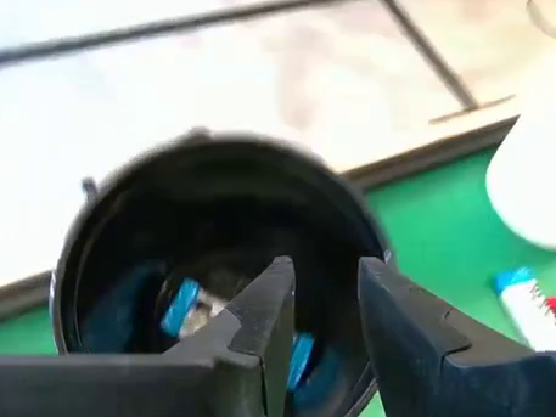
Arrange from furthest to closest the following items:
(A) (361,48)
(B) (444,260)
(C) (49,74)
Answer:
(A) (361,48) > (C) (49,74) > (B) (444,260)

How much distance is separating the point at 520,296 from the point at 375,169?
14.8cm

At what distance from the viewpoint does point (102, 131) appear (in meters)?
1.383

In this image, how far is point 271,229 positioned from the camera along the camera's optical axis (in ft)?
0.836

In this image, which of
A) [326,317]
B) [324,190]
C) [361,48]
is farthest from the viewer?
[361,48]

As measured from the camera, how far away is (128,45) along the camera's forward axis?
5.225 ft

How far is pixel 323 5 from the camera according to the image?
183.2 centimetres

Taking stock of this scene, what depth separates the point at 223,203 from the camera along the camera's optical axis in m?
0.238

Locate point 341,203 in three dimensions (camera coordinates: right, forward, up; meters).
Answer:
(0.033, 0.202, 0.003)

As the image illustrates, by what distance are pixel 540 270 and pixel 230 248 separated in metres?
0.251

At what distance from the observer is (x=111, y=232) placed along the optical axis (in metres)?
0.195

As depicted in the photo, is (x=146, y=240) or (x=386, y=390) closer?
(x=386, y=390)

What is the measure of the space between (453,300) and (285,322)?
0.841 ft

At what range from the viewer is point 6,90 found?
1434 mm

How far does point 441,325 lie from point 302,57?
171.9 cm

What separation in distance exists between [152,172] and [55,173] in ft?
4.183

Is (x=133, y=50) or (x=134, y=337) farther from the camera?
(x=133, y=50)

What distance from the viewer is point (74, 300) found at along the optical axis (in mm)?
173

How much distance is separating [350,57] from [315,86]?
0.817ft

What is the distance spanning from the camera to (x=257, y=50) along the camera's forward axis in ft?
5.415

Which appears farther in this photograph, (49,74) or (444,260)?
(49,74)

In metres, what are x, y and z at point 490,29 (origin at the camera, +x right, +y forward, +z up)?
(1.040, 1.866, 0.874)

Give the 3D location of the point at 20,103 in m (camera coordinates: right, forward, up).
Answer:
(-0.904, 1.412, 0.368)
